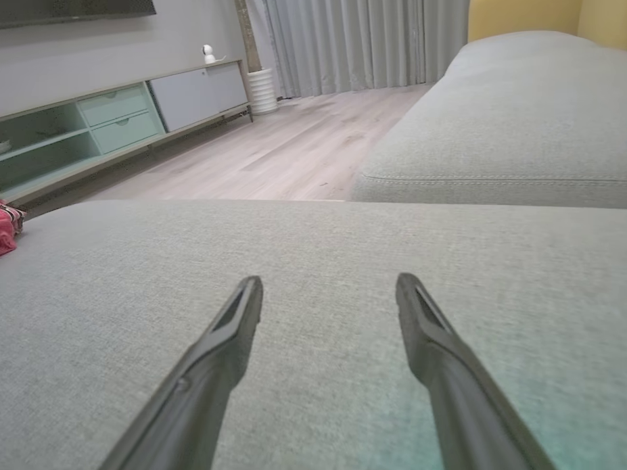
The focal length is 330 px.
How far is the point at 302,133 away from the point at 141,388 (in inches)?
89.94

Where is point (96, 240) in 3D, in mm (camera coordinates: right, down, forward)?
(-198, 5, 308)

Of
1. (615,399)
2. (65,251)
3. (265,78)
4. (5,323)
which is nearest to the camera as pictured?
(615,399)

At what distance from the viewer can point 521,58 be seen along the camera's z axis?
0.906 meters

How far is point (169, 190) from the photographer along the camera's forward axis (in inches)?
68.45

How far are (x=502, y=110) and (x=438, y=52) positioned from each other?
3105 millimetres

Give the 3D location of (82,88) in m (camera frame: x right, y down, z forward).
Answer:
(-1.427, -0.903, 2.133)

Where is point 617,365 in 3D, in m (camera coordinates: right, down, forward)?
(0.105, 0.045, 0.105)

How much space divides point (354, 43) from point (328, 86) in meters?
0.492

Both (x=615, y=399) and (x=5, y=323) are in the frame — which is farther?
(x=5, y=323)

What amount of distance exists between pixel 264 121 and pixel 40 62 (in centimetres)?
151.0

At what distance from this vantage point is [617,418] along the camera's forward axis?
90 millimetres

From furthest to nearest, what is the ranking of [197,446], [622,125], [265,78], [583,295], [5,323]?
1. [265,78]
2. [622,125]
3. [5,323]
4. [583,295]
5. [197,446]

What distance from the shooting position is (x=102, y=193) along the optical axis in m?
1.913

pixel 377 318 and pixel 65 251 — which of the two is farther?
pixel 65 251

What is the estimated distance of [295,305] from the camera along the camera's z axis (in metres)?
0.165

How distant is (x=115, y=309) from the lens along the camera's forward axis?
0.195 metres

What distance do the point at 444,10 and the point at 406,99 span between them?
0.974 meters

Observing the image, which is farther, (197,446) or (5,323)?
(5,323)

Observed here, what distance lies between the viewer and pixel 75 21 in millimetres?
2016

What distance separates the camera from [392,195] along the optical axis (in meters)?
0.435

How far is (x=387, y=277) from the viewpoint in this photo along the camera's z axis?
0.172 meters

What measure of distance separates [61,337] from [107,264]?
0.081 metres
